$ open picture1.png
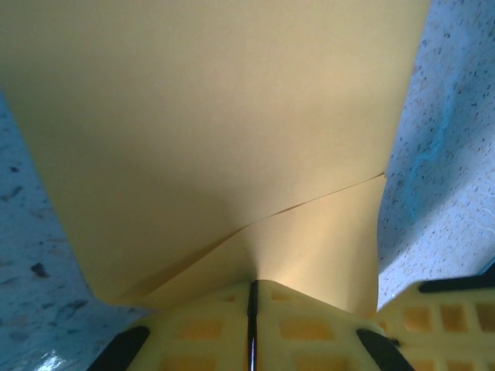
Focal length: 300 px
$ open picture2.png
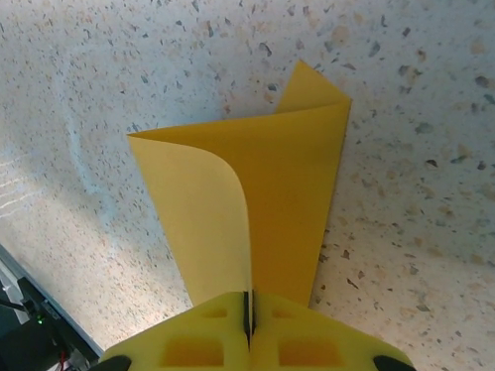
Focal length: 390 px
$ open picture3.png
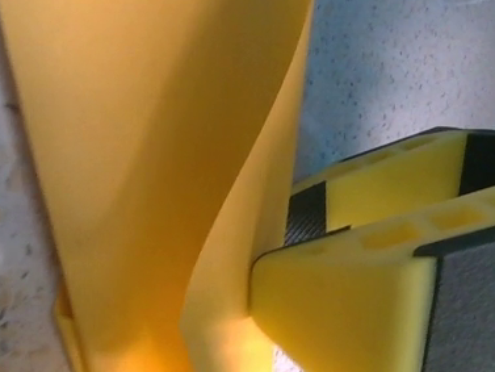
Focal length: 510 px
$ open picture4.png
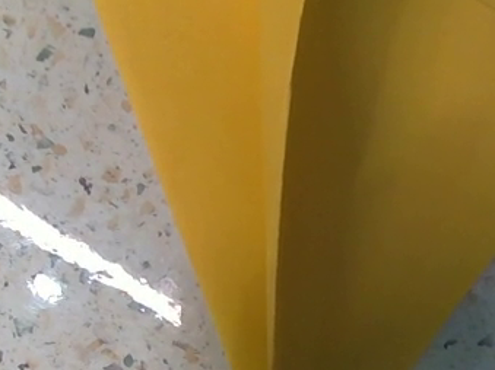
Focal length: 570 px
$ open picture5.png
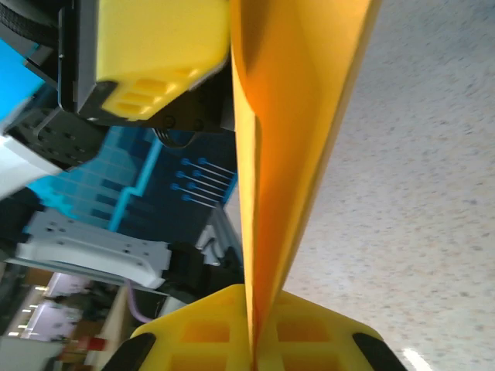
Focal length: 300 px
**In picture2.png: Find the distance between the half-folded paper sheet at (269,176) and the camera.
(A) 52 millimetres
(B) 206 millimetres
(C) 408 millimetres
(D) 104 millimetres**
(D) 104 millimetres

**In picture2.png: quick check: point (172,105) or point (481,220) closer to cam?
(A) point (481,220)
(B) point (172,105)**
(A) point (481,220)

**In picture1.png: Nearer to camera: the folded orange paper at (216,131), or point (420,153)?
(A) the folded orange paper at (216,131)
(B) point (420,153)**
(A) the folded orange paper at (216,131)

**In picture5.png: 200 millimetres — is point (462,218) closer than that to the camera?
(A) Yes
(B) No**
(B) No

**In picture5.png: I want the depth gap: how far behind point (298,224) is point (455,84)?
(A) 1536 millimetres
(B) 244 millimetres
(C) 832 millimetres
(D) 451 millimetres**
(B) 244 millimetres

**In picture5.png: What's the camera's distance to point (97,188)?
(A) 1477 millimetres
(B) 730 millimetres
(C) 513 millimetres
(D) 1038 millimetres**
(B) 730 millimetres

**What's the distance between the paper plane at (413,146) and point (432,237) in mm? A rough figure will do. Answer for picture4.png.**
15 millimetres.

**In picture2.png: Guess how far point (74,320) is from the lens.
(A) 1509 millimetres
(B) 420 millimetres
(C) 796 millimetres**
(B) 420 millimetres

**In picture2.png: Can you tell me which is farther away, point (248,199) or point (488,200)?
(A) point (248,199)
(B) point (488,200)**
(A) point (248,199)

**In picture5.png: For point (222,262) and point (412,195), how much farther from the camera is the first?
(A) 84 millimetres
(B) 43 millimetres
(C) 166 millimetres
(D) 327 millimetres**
(D) 327 millimetres

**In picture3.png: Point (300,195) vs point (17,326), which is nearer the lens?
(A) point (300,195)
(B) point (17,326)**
(B) point (17,326)

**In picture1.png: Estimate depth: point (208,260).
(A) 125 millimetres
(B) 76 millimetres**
(B) 76 millimetres

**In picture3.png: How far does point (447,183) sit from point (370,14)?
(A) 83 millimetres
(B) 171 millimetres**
(A) 83 millimetres

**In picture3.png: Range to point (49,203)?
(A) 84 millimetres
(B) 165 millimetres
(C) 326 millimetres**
(A) 84 millimetres

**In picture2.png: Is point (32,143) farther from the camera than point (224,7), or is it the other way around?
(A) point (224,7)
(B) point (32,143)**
(B) point (32,143)

